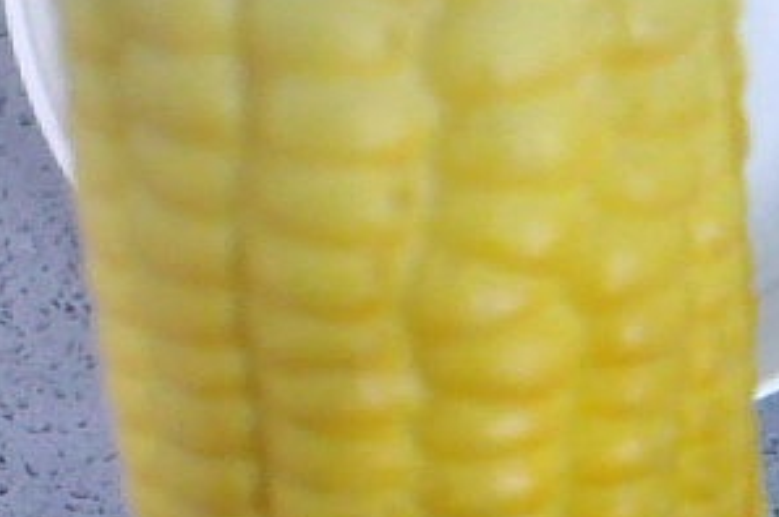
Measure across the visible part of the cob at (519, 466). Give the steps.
True size ≈ 4.3 cm
Edge pixels: (128, 486), (760, 454)
Apparent size = √((760 − 128)² + (486 − 454)²) = 633 px
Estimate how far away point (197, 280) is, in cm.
7.4
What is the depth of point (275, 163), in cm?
7.1
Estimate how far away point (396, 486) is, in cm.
7.7
